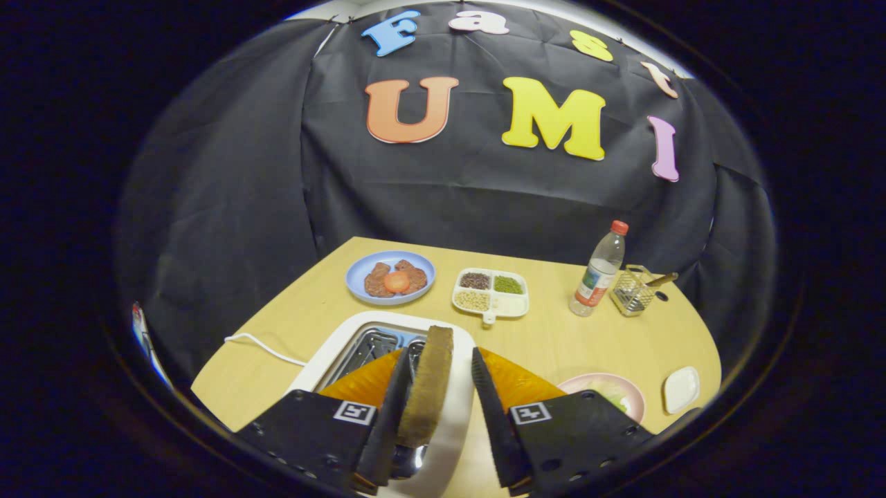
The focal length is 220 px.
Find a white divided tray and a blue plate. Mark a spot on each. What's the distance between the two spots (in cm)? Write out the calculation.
White divided tray: pixel (509, 305), depth ≈ 41.5 cm
Blue plate: pixel (389, 256), depth ≈ 55.4 cm
Gap across the image ≈ 28.9 cm
Depth gap = 55.4 − 41.5 = 13.9 cm
Total distance = √(gap across the image² + depth gap²) = √(28.9² + 13.9²) = 32.1 cm
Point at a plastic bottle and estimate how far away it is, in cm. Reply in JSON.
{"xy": [607, 256], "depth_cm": 33.6}
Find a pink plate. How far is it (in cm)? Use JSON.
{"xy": [570, 386], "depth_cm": 21.7}
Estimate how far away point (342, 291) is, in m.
0.43
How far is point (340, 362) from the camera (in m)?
0.12
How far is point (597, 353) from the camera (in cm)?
29.2
